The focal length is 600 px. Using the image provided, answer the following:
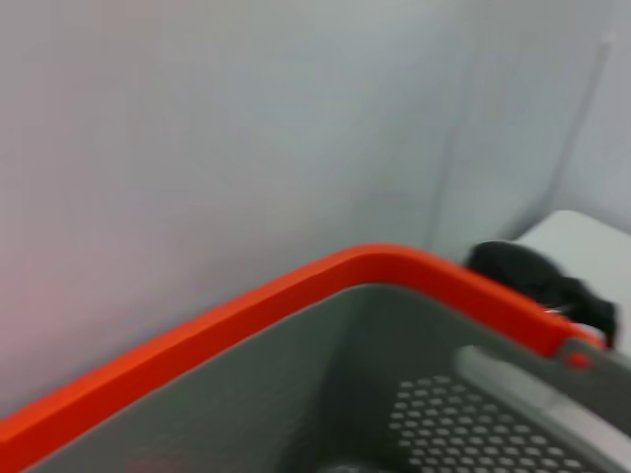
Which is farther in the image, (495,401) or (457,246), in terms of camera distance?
(457,246)

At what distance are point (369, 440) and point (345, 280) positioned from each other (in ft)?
0.465

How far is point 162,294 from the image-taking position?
0.300 meters

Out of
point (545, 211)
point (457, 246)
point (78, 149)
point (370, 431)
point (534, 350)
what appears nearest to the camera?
point (78, 149)

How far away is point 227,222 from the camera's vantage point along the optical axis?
0.310 m

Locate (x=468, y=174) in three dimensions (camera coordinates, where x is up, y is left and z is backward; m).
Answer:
(0.058, -0.140, -0.529)

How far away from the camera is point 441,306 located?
0.344m

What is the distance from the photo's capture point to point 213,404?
1.008 feet

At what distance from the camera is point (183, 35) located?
0.783ft

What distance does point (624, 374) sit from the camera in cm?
28.9

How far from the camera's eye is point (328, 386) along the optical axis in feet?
1.259

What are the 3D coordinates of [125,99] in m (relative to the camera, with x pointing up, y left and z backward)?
(0.055, 0.070, -0.232)

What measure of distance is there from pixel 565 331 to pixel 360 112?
0.539 feet

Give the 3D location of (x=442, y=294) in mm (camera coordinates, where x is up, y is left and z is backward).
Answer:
(-30, -75, -341)

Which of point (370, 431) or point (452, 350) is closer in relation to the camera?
point (452, 350)

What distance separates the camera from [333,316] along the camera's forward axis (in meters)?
0.348

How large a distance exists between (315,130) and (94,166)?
13.2 cm

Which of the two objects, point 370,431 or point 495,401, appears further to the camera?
point 370,431

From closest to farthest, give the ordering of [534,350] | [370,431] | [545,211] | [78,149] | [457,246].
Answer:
[78,149]
[534,350]
[370,431]
[457,246]
[545,211]

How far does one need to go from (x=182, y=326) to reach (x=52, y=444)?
0.228 feet

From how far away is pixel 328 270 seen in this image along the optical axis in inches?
12.75

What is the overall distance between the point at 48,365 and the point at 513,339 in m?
0.232

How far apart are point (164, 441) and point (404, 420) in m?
0.170
